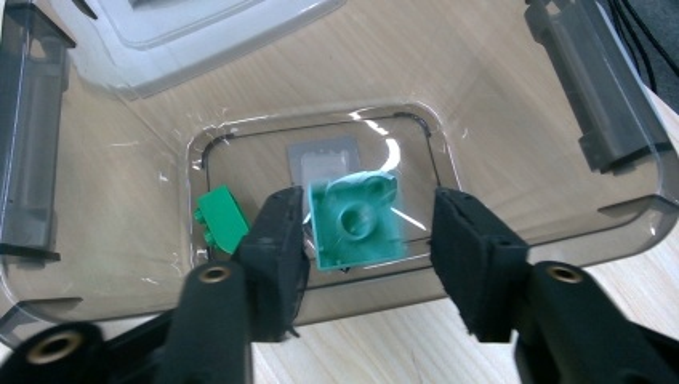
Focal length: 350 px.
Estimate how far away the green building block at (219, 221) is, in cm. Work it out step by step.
Actual size ≈ 2.3 cm
Edge pixels: (205, 229), (241, 211)
Size in the image = √((241 - 205)² + (229 - 211)²) = 40 px
Distance = focal length × actual size / size in the image = 350 × 2.3 / 40 = 20.1 cm
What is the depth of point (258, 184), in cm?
24.8
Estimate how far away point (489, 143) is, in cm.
27.1
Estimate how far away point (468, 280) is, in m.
0.077
